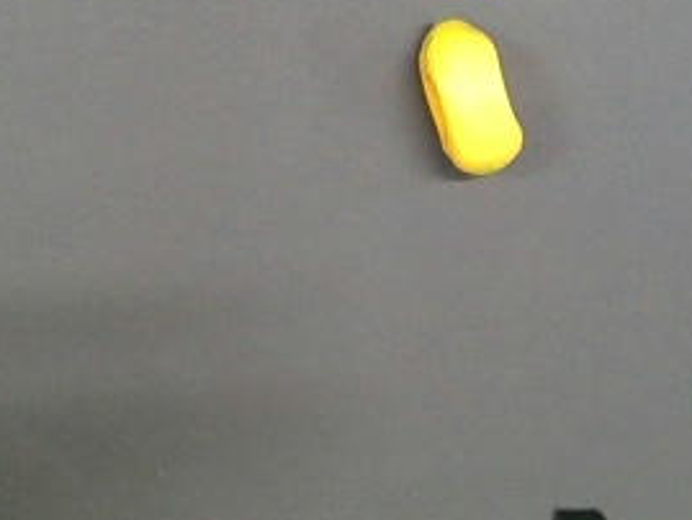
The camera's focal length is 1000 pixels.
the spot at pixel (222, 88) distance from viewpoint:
55.0 centimeters
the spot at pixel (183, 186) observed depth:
56.4 centimeters
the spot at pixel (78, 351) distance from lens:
58.6 centimeters
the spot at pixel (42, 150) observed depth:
55.3 centimeters
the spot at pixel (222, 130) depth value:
55.6 centimeters
